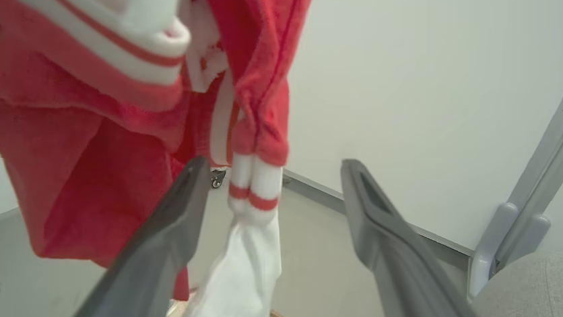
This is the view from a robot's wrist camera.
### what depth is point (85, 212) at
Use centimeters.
Approx. 13.2 cm

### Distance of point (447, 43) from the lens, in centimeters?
Approx. 72.5 cm

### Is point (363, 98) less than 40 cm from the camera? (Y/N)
N

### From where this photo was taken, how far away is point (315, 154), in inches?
Approx. 38.7 in

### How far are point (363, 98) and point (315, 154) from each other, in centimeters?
Approx. 21.9 cm

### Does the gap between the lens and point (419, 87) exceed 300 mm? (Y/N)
Y

